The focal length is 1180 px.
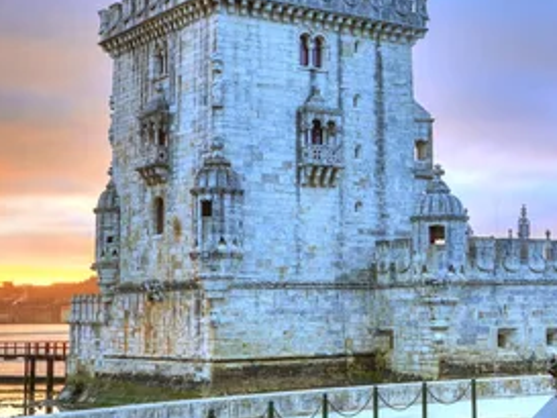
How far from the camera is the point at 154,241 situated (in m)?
39.5

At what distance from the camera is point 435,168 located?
37.5 m

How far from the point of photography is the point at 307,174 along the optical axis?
124ft

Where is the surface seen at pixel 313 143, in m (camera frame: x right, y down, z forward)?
(1.11, -2.10, 37.93)

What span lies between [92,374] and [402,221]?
40.0 ft

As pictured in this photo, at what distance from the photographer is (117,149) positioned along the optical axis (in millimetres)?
42512

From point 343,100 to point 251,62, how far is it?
3.71 m

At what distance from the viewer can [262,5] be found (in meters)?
37.0

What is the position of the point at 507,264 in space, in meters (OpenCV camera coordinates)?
(7.45, 1.80, 38.31)

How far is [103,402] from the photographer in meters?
40.9

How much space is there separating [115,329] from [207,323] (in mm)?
6816

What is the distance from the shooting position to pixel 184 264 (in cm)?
3731

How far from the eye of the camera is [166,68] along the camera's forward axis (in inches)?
1554

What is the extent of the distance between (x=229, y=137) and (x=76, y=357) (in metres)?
12.0

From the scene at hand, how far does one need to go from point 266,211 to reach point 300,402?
12.3m

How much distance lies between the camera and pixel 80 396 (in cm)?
4262

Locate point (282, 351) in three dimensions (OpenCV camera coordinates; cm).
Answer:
(14, 439, 3680)

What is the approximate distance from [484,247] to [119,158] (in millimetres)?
13419
